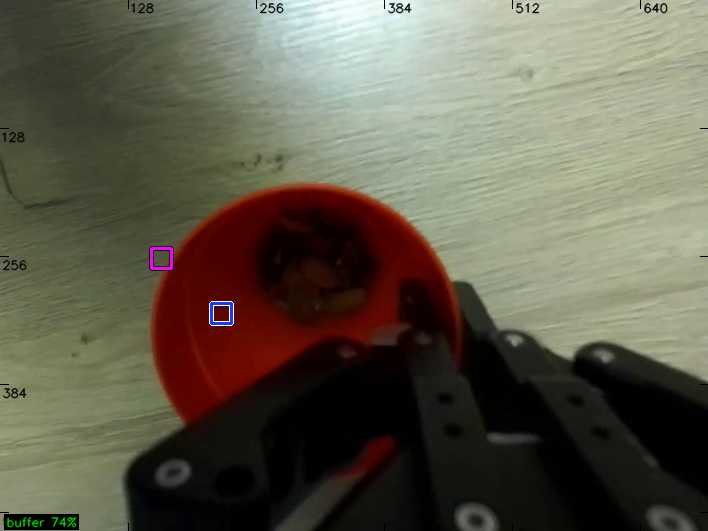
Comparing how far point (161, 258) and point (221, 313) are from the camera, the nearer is point (221, 313).
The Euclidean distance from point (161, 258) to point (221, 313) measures 99 mm.
